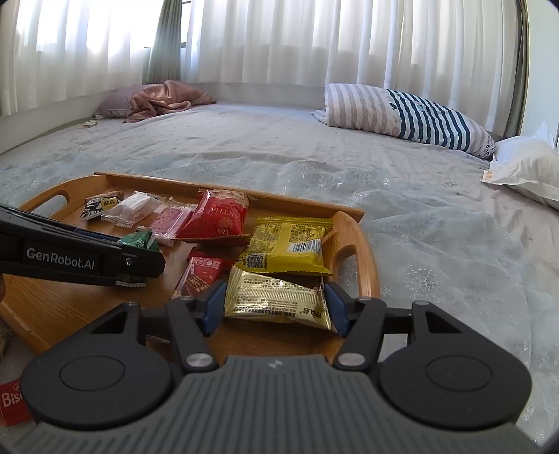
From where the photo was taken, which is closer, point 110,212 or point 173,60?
point 110,212

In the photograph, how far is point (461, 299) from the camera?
18.4 cm

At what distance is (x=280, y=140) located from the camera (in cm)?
65.4

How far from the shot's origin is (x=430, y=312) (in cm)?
7.8

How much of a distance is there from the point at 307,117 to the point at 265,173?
83.9 centimetres

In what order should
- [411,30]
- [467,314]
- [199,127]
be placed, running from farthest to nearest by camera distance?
[411,30] → [199,127] → [467,314]

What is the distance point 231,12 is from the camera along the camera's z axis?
1.231m

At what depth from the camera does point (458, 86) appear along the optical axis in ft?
3.693

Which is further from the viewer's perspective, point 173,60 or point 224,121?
point 173,60

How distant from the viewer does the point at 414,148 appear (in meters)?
0.844

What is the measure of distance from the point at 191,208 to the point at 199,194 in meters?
0.030

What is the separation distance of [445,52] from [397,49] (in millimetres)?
331

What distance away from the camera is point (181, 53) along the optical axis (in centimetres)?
138.4

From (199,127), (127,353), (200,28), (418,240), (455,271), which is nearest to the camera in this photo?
(127,353)

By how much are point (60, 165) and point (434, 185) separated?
770 mm

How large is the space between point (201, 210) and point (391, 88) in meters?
1.484

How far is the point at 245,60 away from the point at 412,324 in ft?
5.569

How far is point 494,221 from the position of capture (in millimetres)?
313

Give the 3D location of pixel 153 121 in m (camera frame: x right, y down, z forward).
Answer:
(-0.466, -0.383, 0.850)

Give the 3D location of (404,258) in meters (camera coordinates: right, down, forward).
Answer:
(0.124, 0.035, 0.233)

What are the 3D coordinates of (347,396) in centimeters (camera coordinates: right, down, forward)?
(1.4, 3.5, 4.3)

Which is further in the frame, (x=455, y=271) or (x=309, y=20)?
(x=309, y=20)

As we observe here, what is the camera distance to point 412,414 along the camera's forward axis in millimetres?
35
